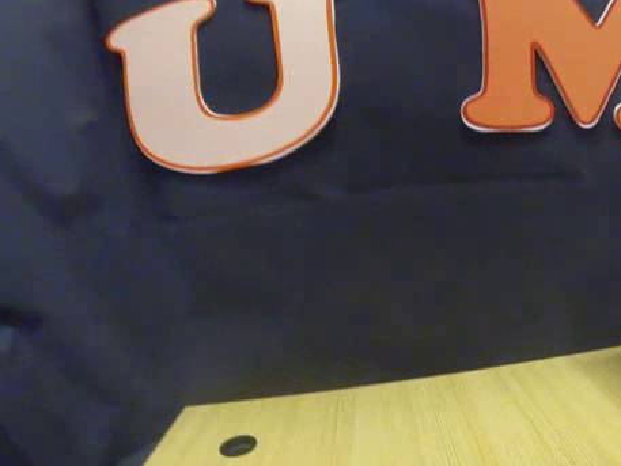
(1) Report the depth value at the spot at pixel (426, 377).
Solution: about 58.5 cm
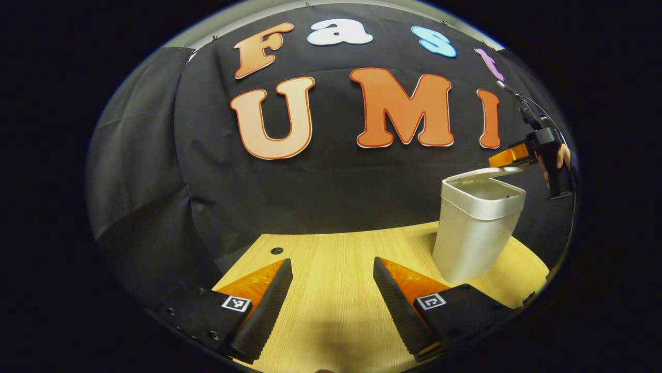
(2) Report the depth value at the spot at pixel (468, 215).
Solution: about 25.5 cm
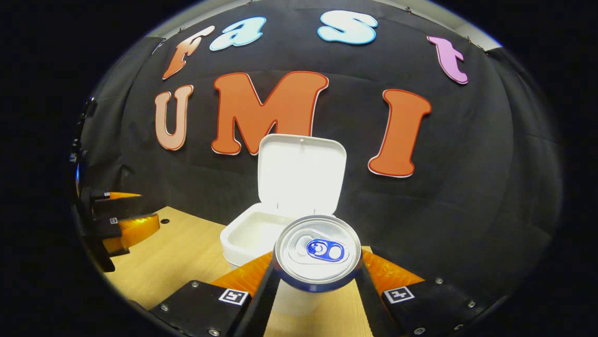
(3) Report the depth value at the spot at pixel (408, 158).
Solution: about 41.6 cm
